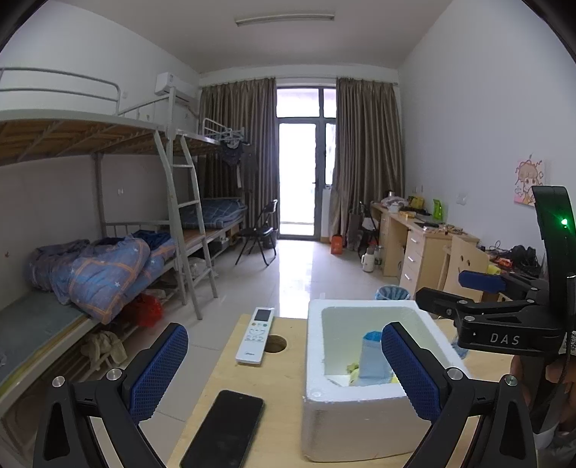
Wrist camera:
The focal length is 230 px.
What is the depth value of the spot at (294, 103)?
The camera sees the spot at (294, 103) at a depth of 349 centimeters.
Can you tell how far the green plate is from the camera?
I can't see the green plate here.
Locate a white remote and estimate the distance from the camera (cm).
(254, 335), 45 centimeters
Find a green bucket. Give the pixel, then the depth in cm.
I can't spot any green bucket.
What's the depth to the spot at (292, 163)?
In this image, the depth of the spot at (292, 163) is roughly 373 centimeters.
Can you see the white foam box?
yes
